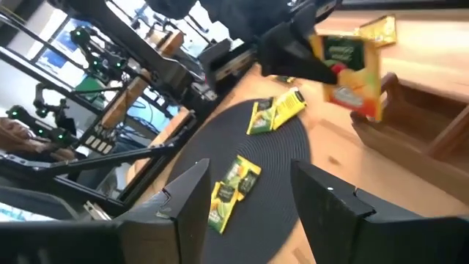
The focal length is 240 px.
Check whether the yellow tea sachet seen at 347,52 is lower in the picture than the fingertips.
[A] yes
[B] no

B

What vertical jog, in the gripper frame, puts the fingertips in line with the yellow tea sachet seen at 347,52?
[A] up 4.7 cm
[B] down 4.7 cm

A

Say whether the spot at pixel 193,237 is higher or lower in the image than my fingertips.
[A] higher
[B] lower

B

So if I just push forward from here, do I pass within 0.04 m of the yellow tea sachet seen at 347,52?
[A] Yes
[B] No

B

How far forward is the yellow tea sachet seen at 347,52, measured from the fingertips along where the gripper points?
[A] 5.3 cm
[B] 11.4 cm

B

